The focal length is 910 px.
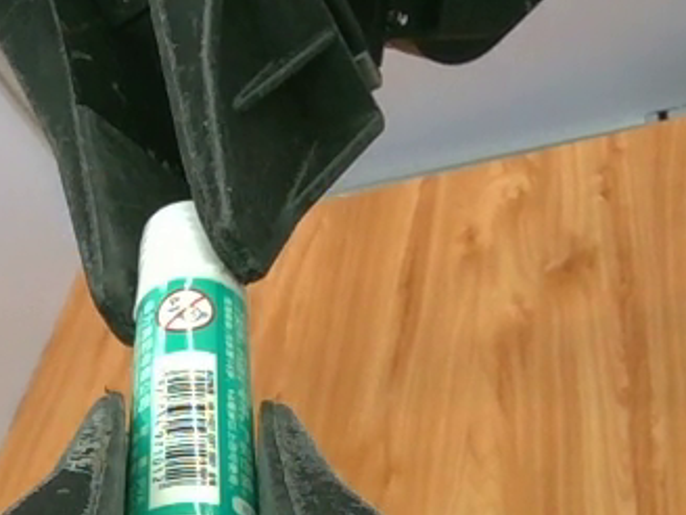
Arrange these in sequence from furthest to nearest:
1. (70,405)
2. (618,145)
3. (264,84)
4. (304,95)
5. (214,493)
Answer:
(70,405) → (618,145) → (304,95) → (264,84) → (214,493)

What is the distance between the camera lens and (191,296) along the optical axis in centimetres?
14.5

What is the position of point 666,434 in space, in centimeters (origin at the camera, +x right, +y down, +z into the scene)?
(21.8, 12.2, 64.9)

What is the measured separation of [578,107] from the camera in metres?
0.965

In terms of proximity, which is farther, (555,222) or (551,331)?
(555,222)

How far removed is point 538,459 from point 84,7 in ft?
1.793

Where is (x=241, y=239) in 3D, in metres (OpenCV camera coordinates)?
(-0.018, -0.003, 0.156)

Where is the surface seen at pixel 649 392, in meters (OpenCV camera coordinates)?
(0.215, 0.098, 0.678)

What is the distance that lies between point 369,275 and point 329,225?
0.101 meters

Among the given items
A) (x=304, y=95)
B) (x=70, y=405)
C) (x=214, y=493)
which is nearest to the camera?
(x=214, y=493)

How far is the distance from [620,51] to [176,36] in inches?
31.80

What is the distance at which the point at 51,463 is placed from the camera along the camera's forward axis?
0.879 metres

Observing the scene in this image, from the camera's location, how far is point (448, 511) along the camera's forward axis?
0.668 m

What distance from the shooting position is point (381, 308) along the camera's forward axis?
842 mm

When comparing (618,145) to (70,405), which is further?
(70,405)

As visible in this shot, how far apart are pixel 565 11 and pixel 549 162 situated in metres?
0.140

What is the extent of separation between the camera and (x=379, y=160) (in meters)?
1.055

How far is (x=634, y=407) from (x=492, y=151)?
408mm

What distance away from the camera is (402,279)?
33.76 inches

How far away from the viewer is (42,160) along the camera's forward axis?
1.072m

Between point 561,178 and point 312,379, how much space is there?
292 millimetres

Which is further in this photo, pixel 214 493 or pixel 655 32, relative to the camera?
pixel 655 32

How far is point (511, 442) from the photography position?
690mm
